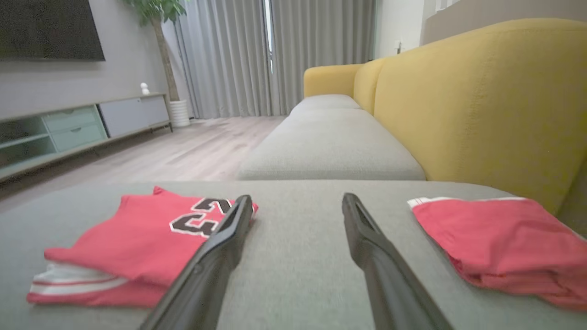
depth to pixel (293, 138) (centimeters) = 81.1
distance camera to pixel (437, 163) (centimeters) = 59.3
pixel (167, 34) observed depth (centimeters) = 327.6
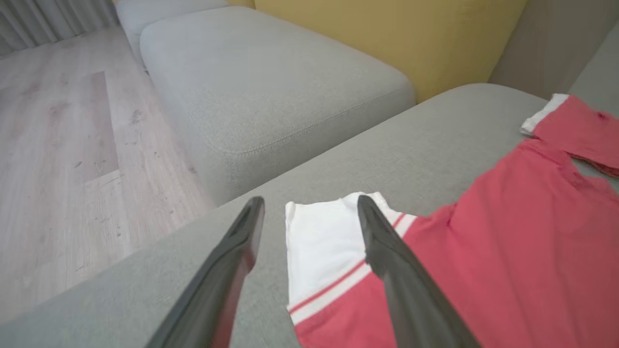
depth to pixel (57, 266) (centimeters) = 63.1
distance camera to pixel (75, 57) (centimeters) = 179.6
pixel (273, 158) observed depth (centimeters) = 44.4
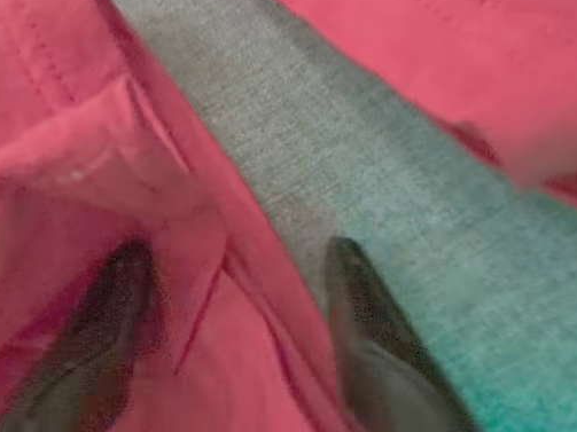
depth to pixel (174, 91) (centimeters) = 10.9
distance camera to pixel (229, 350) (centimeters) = 9.3
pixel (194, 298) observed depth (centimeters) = 9.7
